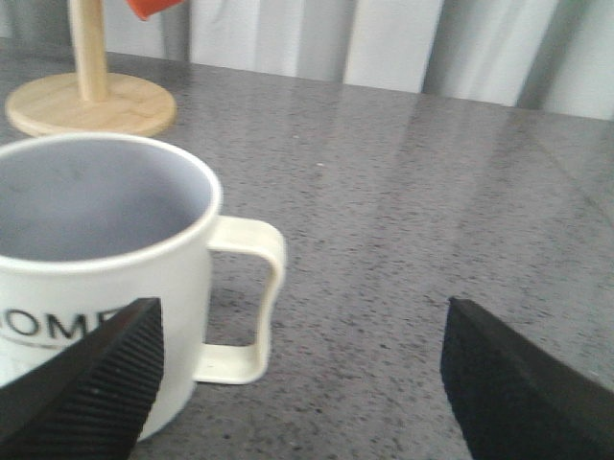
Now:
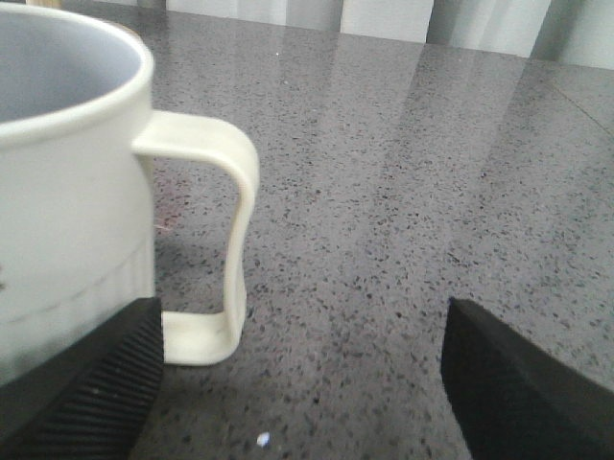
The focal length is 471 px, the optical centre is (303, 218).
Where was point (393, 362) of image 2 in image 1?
[378, 383]
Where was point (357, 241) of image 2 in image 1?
[352, 285]
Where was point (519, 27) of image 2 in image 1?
[503, 80]
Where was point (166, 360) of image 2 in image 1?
[211, 380]
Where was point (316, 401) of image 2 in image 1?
[318, 410]
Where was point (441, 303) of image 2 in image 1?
[416, 337]
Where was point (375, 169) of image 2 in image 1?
[369, 220]
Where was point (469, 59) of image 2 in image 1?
[457, 110]
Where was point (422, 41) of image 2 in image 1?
[417, 91]
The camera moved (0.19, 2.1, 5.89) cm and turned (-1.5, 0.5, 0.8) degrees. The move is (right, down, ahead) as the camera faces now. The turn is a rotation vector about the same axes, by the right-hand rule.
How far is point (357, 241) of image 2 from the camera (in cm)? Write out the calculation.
In image 1: (352, 285)
Lens distortion: small
Corrected for the turn = (352, 285) rotated by (1.5, -0.5, -0.8) degrees = (349, 272)
Parallax in y = 272 - 241 = 31 px
Pixels from centre = 272 - 218 = 54 px
Depth = (focal length * move down - pixels from centre * move ahead) / parallax = (471 * 2.1 - 54 * 5.89) / 31 = (989.1 - 318.06) / 31 = 671.04 / 31 = 21.6 cm
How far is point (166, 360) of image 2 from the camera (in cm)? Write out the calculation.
In image 1: (211, 380)
Lens distortion: small
Corrected for the turn = (211, 380) rotated by (1.5, -0.5, -0.8) degrees = (210, 368)
Parallax in x = 210 - 166 = 44 px
Pixels from centre = 210 - 303 = -93 px
Depth = (focal length * move right - pixels from centre * move ahead) / parallax = (471 * 0.19 - (-93) * 5.89) / 44 = (89.49 - (-547.77)) / 44 = 637.26 / 44 = 14.5 cm
